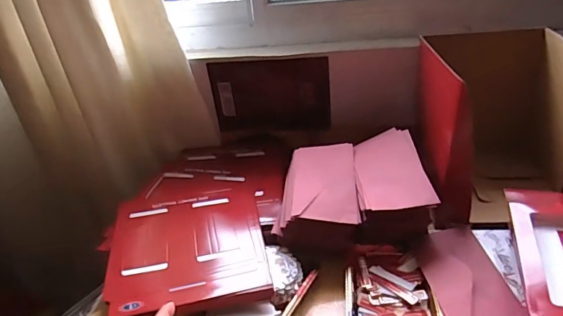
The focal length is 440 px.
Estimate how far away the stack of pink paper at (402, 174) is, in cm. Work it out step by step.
Edge pixels: (358, 196), (438, 196)
Actual span ≈ 12.2 cm
Span in pixels = 438 - 358 = 80 px
Distance from the camera = focal length * actual span / span in pixels = 440 * 12.2 / 80 = 67.1 cm
